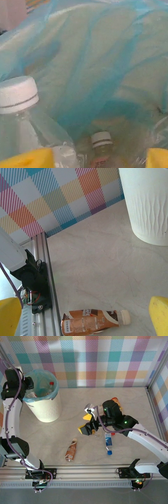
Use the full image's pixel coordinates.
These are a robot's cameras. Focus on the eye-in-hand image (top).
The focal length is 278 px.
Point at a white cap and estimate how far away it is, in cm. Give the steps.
Location: (15, 94)
Edge pixels: (10, 79), (20, 110)
Size in pixels = √((20 − 10)² + (110 − 79)²) = 33 px
Actual size ≈ 2.1 cm
Depth = focal length × actual size / size in pixels = 278 × 2.1 / 33 = 17.7 cm
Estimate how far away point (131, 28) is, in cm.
22.9
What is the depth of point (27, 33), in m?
0.18
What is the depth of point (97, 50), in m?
0.24
